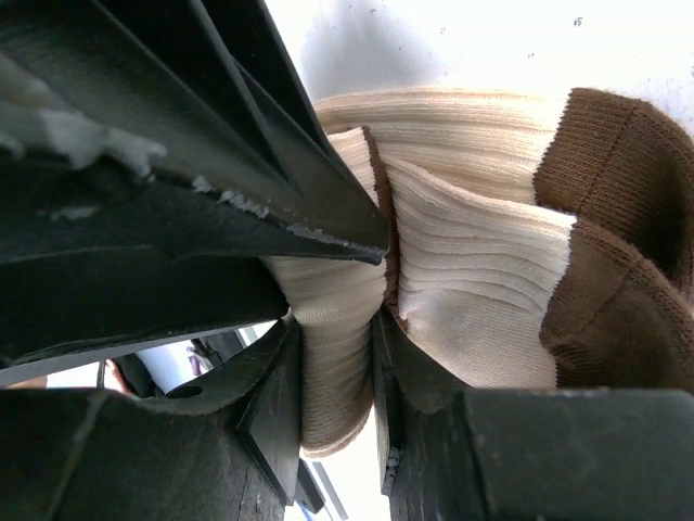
| the beige sock at (466, 272) distance from fingertips (inches) | 2.0 |
